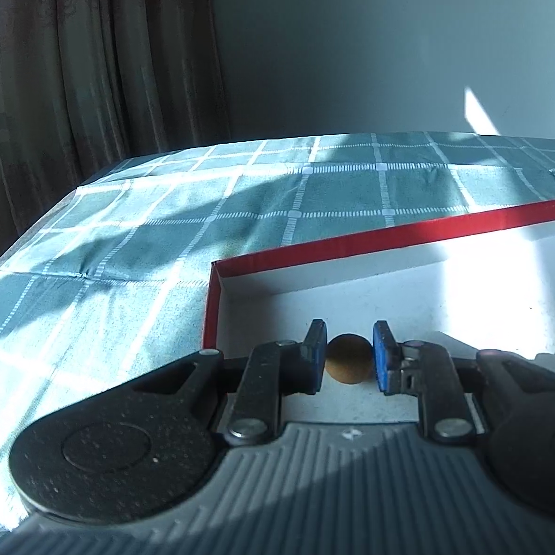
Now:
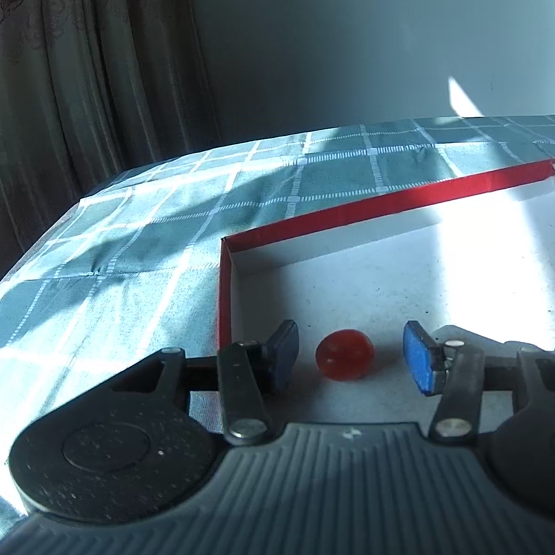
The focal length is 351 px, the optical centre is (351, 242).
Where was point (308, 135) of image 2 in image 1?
[317, 140]
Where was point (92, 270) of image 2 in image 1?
[81, 271]
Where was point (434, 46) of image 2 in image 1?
[454, 55]
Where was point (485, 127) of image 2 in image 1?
[501, 147]
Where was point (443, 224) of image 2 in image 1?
[450, 261]
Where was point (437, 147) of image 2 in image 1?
[450, 168]
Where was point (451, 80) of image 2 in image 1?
[468, 92]
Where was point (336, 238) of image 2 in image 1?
[335, 270]
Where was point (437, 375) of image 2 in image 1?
on the gripper
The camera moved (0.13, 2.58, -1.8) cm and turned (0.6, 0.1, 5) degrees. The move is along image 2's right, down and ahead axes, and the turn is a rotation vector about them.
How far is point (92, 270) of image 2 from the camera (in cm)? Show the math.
Match in image 1: (81, 271)
Lens distortion: too large to triangulate
Estimated depth ≈ 28.3 cm
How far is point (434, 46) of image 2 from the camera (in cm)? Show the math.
Match in image 1: (454, 55)
Lens distortion: too large to triangulate
Estimated depth ≈ 93.5 cm
